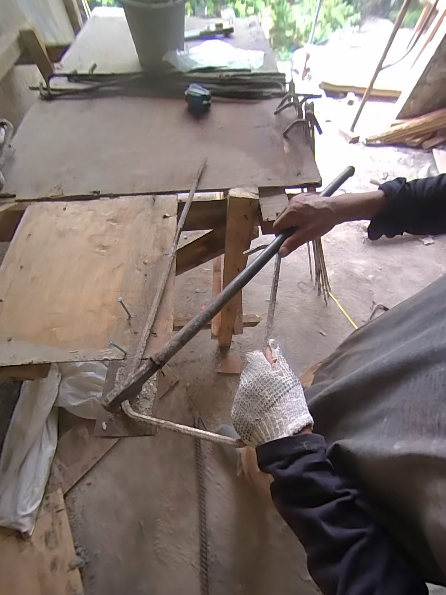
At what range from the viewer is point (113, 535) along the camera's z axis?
3.252 ft

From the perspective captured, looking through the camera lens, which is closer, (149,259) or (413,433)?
(413,433)

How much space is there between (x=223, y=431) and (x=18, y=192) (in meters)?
1.122

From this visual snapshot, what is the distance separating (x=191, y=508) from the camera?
1030 mm

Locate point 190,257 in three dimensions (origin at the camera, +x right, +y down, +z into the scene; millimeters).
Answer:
(-103, -126, 773)

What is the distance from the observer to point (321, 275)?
139.6 cm

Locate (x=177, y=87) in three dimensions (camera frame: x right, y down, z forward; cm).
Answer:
(-14.5, -66.6, 77.6)

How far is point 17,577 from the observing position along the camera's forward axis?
2.848 feet

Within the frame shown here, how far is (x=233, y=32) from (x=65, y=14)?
133.7 centimetres

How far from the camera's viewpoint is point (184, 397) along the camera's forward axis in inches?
49.85

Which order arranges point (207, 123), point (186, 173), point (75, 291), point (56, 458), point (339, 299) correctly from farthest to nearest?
point (339, 299) → point (56, 458) → point (207, 123) → point (186, 173) → point (75, 291)

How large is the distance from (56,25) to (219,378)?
2.266 m

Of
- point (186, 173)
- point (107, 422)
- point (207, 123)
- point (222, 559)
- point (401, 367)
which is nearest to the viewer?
point (401, 367)

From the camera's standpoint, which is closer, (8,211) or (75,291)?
(75,291)

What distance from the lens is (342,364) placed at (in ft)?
1.250

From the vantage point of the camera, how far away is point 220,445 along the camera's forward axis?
1.152 meters

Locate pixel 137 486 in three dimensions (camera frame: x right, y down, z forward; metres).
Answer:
(-0.380, 0.838, 1.086)

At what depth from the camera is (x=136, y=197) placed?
22.11 inches

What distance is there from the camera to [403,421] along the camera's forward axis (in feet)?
0.655

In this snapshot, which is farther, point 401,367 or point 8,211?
point 8,211

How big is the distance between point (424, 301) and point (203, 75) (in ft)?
3.077

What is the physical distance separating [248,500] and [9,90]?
2075 mm

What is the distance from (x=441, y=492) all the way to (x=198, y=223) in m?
0.635
